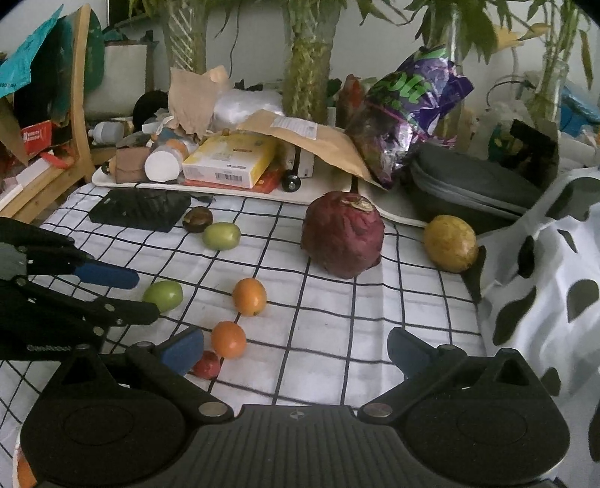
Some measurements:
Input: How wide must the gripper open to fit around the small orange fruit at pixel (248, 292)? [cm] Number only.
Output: 2.7
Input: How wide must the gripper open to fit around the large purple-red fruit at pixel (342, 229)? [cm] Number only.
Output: 7.1
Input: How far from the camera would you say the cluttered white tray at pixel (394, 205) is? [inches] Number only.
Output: 12.9
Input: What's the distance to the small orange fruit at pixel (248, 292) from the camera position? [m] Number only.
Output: 0.217
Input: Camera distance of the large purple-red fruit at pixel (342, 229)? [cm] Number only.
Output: 22.3
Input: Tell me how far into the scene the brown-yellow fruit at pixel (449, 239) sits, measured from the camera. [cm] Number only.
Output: 25.0
